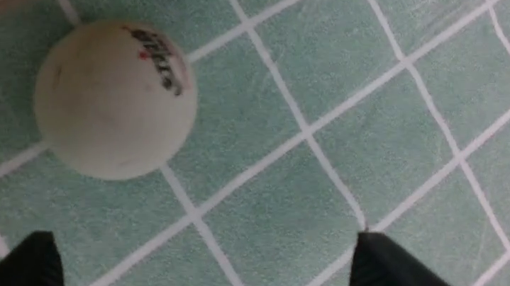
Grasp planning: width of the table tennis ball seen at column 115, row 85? I'd put it at 0.038 m.
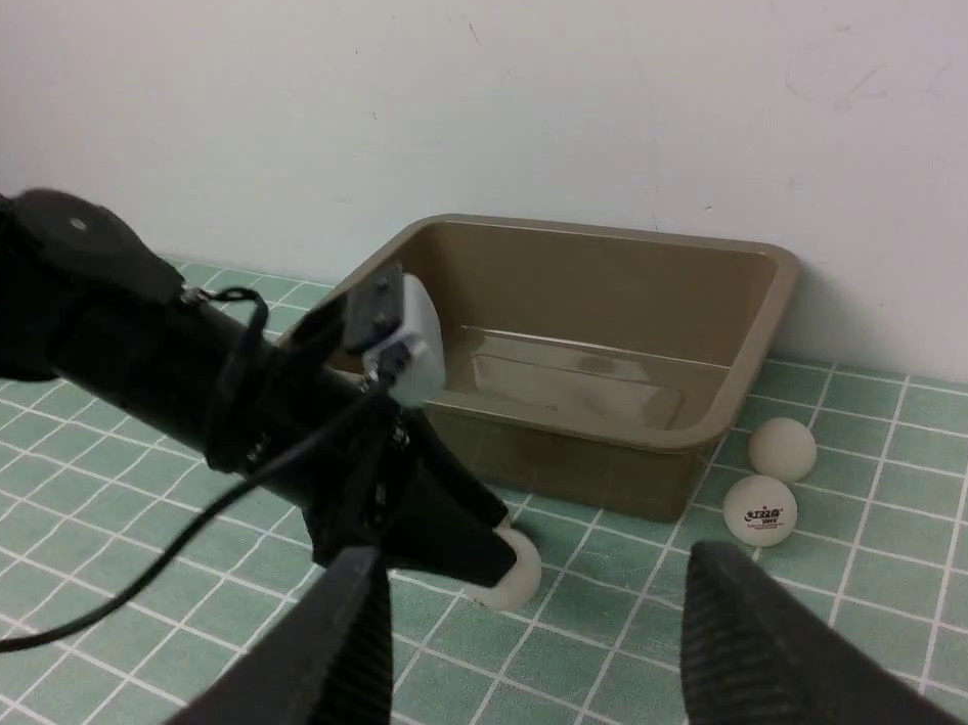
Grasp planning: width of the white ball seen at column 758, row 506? I'd put it at 0.039 m.
